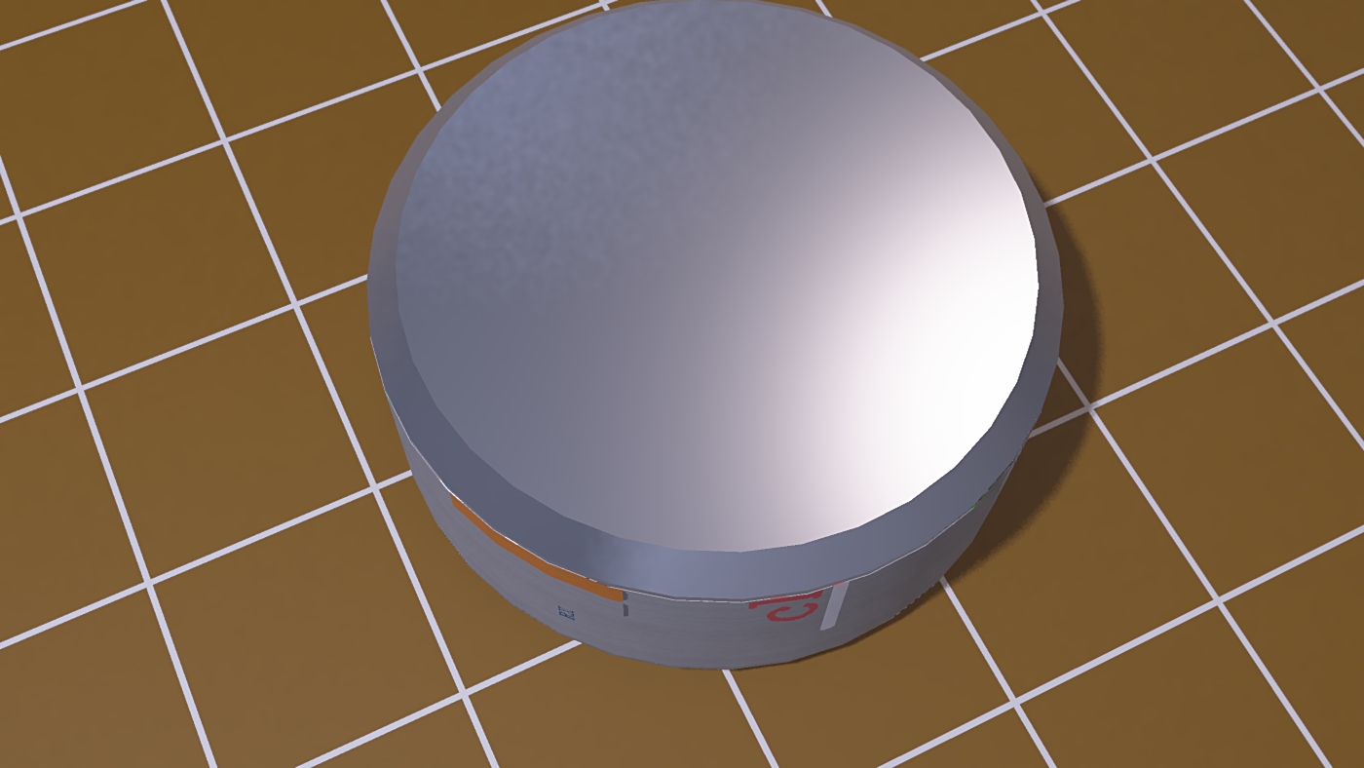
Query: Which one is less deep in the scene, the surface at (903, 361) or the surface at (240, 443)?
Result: the surface at (903, 361)
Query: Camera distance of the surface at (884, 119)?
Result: approx. 7.8in
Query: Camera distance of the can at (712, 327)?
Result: approx. 7.2in
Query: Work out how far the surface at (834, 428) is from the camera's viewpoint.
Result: approx. 7.0in
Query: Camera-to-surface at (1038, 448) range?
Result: approx. 8.5in
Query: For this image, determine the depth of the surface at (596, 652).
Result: approx. 8.0in
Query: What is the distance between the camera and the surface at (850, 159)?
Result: approx. 7.7in
